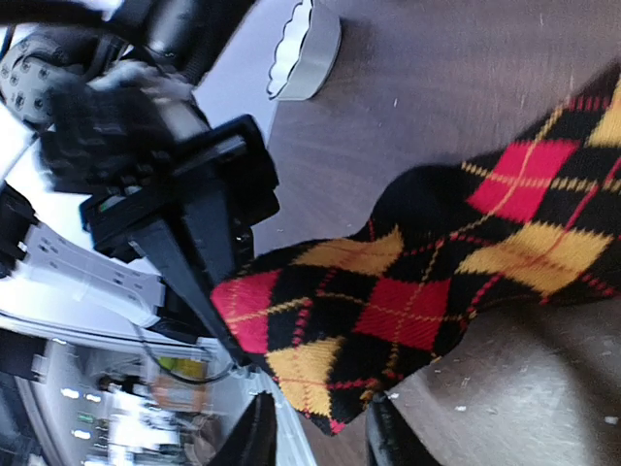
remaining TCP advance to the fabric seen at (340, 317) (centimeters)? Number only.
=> 2.5
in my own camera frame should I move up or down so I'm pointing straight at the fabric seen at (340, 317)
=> up
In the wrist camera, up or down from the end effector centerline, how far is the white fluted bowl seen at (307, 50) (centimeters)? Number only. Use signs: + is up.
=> 13.5
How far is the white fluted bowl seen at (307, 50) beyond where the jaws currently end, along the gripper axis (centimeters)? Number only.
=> 29.2
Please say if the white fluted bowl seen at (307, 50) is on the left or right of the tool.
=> left
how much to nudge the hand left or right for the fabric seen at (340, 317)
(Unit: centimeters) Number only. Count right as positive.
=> 0.7
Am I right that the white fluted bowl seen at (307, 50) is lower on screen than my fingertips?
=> no
